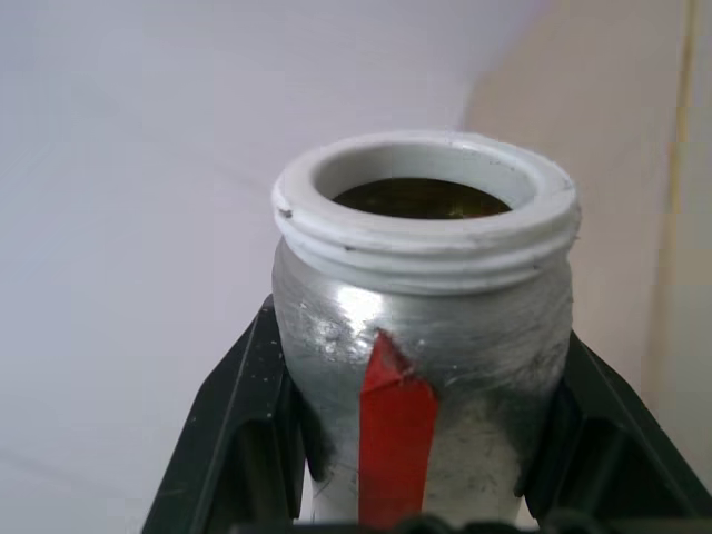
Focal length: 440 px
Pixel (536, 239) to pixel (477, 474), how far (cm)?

3.5 cm

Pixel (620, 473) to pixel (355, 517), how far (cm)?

4.0 cm

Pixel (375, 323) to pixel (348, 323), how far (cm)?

0.4 cm

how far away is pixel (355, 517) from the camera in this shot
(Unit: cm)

7.0 cm

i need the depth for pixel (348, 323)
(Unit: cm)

5.6 cm

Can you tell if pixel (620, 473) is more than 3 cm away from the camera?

yes

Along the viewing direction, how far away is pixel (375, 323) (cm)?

5.5 cm

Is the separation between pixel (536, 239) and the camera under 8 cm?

yes

